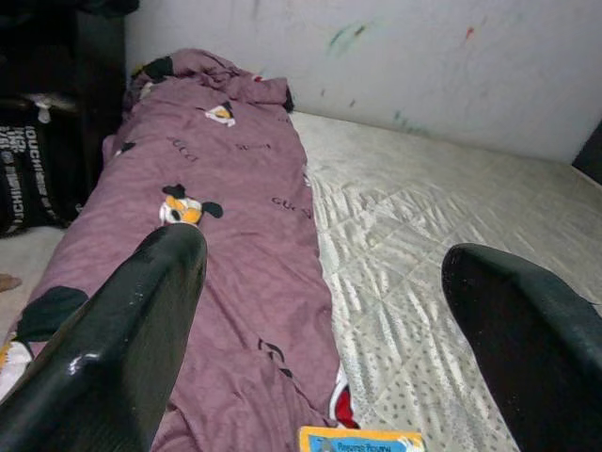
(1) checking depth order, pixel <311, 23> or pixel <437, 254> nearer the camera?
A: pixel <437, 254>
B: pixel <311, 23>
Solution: A
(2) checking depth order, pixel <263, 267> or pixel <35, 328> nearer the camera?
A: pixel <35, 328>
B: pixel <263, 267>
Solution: A
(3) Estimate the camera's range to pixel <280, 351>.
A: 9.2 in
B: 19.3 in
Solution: B
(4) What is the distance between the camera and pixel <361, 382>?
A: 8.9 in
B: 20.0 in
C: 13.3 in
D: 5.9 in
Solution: B
